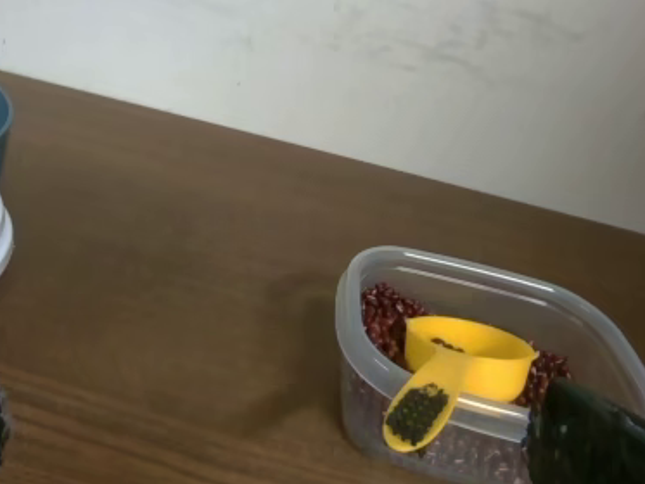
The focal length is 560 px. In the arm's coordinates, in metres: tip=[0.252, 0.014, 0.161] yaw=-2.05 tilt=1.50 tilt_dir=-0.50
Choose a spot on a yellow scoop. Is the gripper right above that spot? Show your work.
Yellow scoop: at (469, 358)
Where the gripper would land: below the picture
Offset right in the picture ≈ 0.117 m
Offset up in the picture ≈ 0.133 m
Picture right, in the arm's axes = (cos(yaw), sin(yaw)) = (cos(-2.05), sin(-2.05)) = (-0.461, -0.887)
Picture up, in the arm's axes = (-sin(yaw), cos(yaw)) = (0.887, -0.461)
Move = offset right · picture right + offset up · picture up = 0.117 · (-0.461, -0.887) + 0.133 · (0.887, -0.461) = (0.064, -0.165) m
Goal = tip + move = (0.252, 0.014) + (0.064, -0.165) = (0.316, -0.151) m
Distance to move = √(0.064² + (-0.165)²) = 0.177 m
Lined up (within 0.02 m)? 0.177 ≥ 0.02, so no
